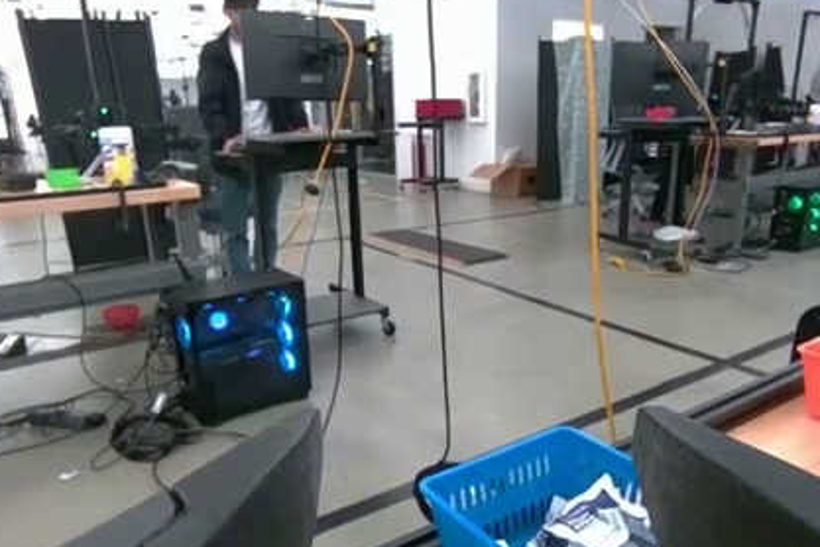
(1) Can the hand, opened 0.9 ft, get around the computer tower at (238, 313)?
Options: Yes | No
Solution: No
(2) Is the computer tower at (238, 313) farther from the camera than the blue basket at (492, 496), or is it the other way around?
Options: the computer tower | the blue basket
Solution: the computer tower
